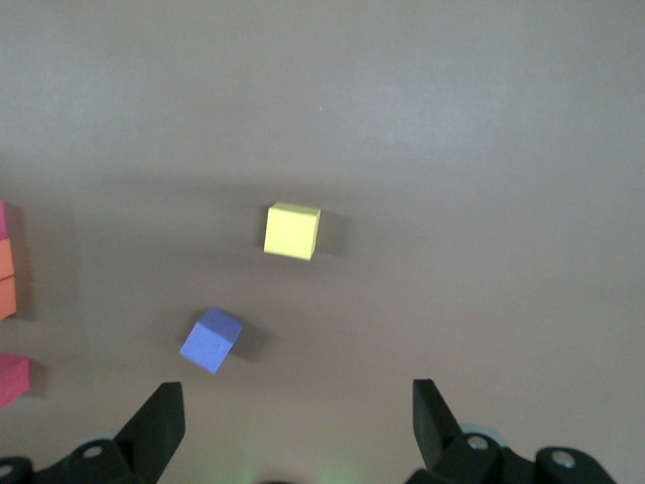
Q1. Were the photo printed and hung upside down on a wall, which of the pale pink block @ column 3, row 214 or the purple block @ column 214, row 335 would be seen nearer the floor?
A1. the pale pink block

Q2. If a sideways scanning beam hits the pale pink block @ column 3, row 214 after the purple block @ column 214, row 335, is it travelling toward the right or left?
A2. left

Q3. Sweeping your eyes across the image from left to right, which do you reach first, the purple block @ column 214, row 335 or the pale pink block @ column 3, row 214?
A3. the pale pink block

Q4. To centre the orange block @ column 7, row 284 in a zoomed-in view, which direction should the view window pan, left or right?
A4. left

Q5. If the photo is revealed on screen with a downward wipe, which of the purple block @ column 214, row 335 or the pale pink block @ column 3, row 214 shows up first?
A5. the pale pink block

